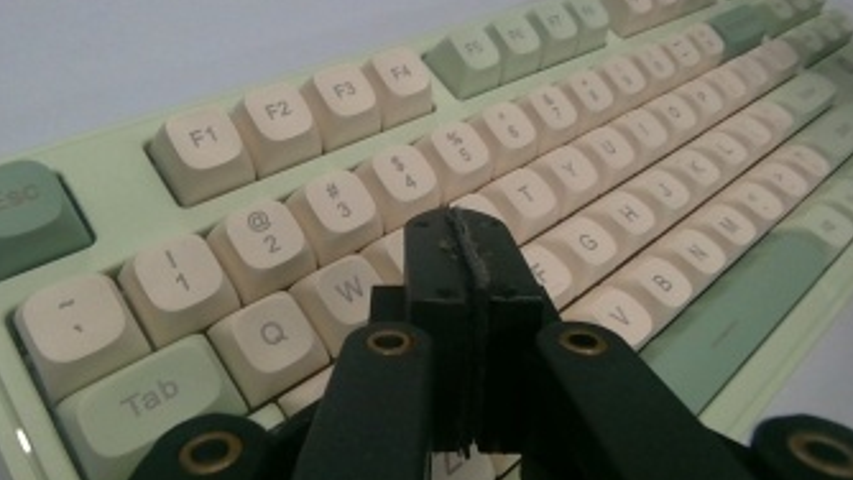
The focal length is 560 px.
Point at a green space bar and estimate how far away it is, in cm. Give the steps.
Position in the image: (695, 356)
Edge pixels: (715, 285), (766, 335)
Size in the image = sqrt((766 - 715)^2 + (335 - 285)^2) = 71 px
Physical size: about 1.8 cm
Distance from the camera = focal length * physical size / size in the image = 560 * 1.8 / 71 = 14.2 cm
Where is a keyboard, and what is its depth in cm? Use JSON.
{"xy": [662, 113], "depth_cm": 17.8}
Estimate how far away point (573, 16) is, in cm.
18.9
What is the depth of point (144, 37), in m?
0.19
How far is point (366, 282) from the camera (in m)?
0.12
